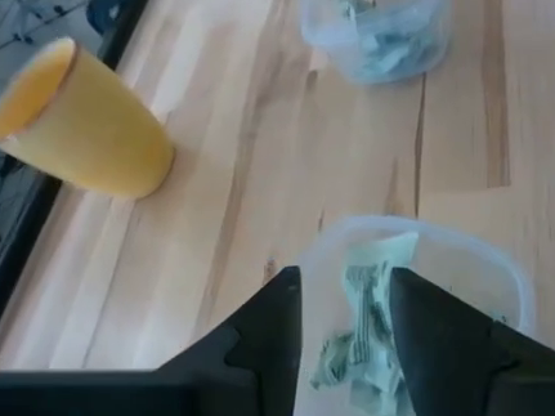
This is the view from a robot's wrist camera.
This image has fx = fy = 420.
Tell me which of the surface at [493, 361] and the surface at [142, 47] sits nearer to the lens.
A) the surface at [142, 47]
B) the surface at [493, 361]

B)

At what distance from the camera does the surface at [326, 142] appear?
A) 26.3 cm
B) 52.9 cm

A)

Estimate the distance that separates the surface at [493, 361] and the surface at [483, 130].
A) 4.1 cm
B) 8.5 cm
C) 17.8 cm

C)

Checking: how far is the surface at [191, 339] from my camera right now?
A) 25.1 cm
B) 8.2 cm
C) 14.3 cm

A)

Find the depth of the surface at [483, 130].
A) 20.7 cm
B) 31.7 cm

A)

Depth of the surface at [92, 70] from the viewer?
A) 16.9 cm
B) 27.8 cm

B)

